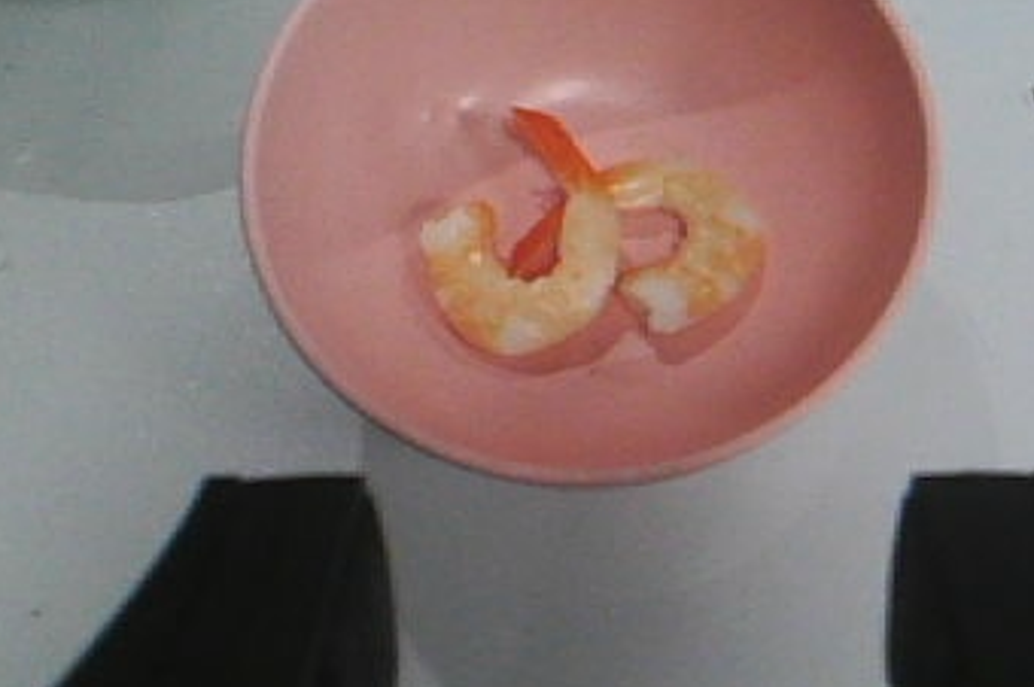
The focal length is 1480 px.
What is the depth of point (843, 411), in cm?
32.3
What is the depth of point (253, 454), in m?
0.32
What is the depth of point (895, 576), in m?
0.11
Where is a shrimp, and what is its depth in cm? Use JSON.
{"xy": [713, 265], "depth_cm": 32.2}
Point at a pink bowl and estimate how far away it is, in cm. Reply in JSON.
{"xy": [652, 4], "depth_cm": 33.4}
